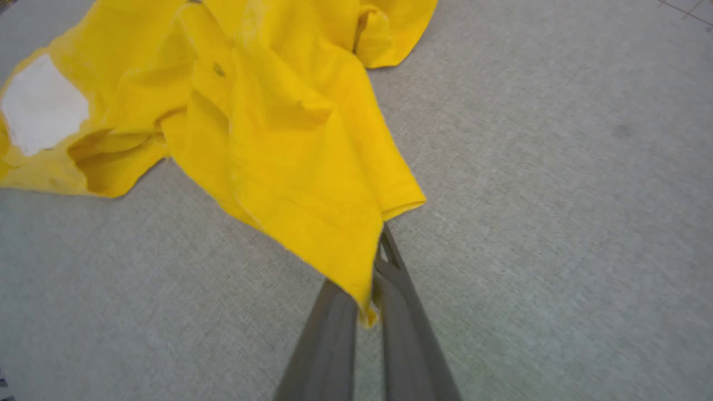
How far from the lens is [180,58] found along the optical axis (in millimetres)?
140

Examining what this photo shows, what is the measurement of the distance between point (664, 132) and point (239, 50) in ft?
0.67

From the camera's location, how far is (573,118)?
0.445ft

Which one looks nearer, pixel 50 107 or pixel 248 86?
pixel 248 86

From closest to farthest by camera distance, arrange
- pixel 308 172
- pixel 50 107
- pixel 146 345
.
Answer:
pixel 308 172
pixel 146 345
pixel 50 107

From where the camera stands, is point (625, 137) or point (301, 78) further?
point (625, 137)

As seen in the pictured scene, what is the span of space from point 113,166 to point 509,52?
22.8 centimetres

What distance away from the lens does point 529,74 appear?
0.15 meters

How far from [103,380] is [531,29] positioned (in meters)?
0.29

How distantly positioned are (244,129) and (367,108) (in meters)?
0.05

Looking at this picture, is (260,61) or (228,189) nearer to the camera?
(260,61)

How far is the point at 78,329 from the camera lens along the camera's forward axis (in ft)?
0.43

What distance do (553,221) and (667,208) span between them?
5.4cm

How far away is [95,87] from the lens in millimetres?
159

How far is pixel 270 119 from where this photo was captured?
0.11 metres

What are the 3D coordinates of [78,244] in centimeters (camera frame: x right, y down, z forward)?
(-15.1, 2.5, 14.2)

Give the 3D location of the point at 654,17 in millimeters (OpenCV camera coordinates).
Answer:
(193, -119, 166)

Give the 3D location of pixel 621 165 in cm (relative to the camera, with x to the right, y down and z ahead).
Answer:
(12.5, -1.6, 12.6)

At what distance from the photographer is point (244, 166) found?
10.8cm

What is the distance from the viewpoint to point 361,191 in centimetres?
9.5

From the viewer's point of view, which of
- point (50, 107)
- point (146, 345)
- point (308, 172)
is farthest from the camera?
point (50, 107)

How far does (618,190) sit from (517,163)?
46mm

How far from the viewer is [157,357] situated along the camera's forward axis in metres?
0.12
